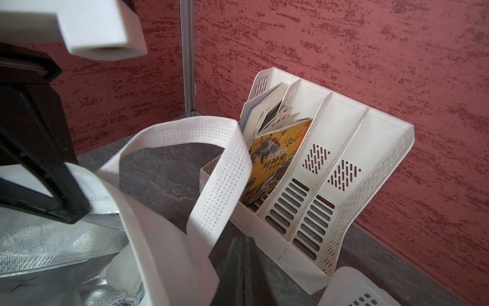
my fingertips and the white perforated basket at <357, 142>, less than 230 millimetres apart?
1. Yes
2. No
2. No
How far from the tips of my gripper is the book at <275, 144>?
1. 263 millimetres
2. 174 millimetres
1. 263 millimetres
